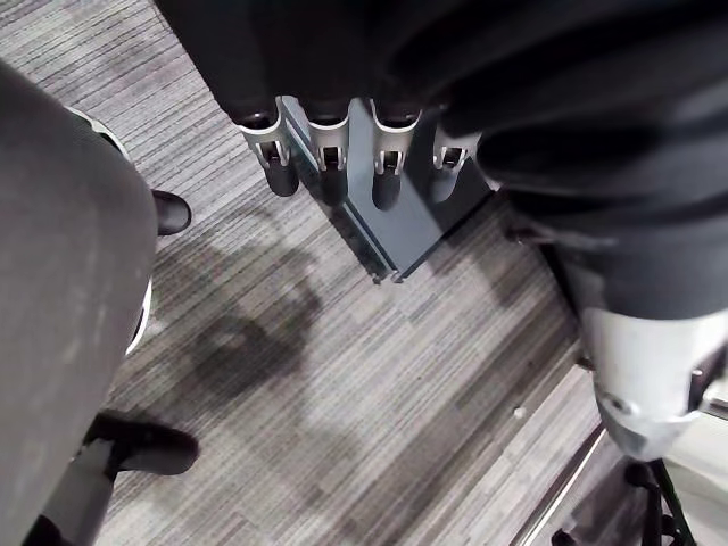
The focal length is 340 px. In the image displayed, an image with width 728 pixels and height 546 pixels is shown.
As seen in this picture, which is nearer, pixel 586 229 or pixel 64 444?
pixel 586 229

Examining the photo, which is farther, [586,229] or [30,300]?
[30,300]

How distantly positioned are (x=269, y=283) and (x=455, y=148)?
511 mm

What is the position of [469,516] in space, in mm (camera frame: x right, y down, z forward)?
(209, 519, 770)

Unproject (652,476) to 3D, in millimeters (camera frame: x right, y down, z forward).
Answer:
(748, 520, 930)

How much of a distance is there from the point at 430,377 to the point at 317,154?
0.64 m

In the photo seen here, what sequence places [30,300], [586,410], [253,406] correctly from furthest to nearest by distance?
1. [586,410]
2. [253,406]
3. [30,300]

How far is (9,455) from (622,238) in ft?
0.64

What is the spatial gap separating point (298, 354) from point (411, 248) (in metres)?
0.28

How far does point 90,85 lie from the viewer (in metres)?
0.48

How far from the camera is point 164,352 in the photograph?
0.54 meters

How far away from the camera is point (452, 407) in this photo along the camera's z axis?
0.74m

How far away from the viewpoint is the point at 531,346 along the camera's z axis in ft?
2.64

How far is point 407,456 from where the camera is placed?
27.69 inches

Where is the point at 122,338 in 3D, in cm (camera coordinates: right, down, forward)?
(-12.9, 2.8, 17.7)

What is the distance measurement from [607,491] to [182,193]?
121.8 cm

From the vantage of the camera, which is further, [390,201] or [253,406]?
[253,406]

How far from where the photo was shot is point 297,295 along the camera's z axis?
1.982ft

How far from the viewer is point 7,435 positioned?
0.12 m

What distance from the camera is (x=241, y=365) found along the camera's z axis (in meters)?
0.58

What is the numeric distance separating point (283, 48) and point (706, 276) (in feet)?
0.31

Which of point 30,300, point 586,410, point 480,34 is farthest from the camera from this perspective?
point 586,410

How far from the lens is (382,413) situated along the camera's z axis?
2.224 ft
